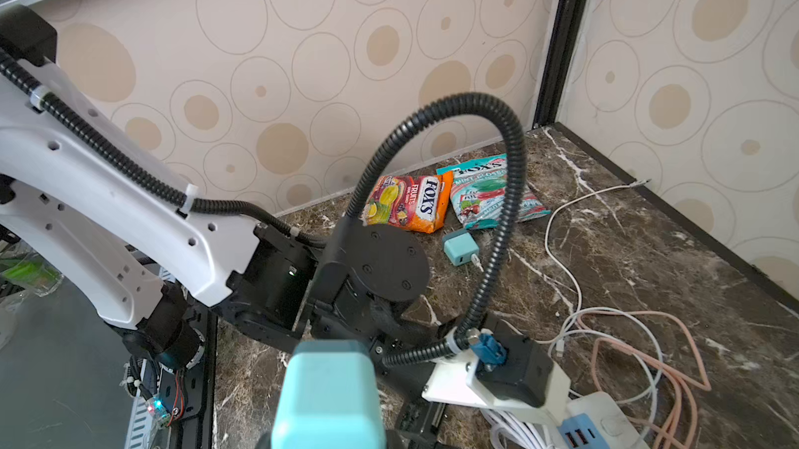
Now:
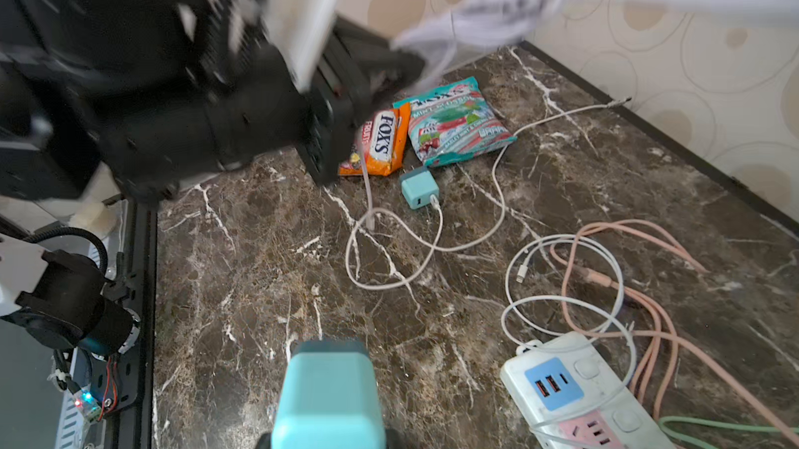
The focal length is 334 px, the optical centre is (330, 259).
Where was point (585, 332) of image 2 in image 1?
[611, 393]
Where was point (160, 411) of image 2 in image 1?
[220, 424]
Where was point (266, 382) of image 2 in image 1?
hidden
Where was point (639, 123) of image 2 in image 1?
[664, 207]
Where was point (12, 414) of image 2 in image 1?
[87, 412]
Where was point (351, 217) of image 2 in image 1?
hidden
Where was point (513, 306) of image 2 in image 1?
hidden
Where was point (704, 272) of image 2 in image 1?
[725, 350]
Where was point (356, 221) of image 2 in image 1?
hidden
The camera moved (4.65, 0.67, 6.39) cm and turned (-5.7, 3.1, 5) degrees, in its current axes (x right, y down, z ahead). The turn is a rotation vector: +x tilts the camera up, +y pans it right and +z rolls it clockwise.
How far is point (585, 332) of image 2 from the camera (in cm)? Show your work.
Match in image 1: (611, 393)
Lens distortion: small
With the camera's turn undone = (611, 393) rotated by (5.7, -3.1, -5) degrees = (582, 329)
Shift in x = 582 - 585 = -3 px, too small to triangulate
Estimated depth ≈ 32.9 cm
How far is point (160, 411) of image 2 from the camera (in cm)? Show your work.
Match in image 1: (220, 424)
Lens distortion: small, but non-square pixels can throw off triangulation
Estimated depth ≈ 40.1 cm
